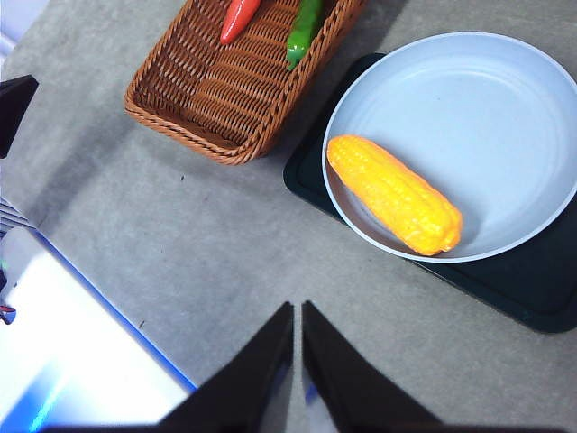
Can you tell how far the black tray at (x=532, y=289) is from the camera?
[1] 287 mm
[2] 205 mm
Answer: 1
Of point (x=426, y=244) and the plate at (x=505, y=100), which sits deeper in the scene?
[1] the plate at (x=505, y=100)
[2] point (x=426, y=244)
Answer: 1
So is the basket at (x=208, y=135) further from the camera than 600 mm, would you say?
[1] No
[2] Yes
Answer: 1
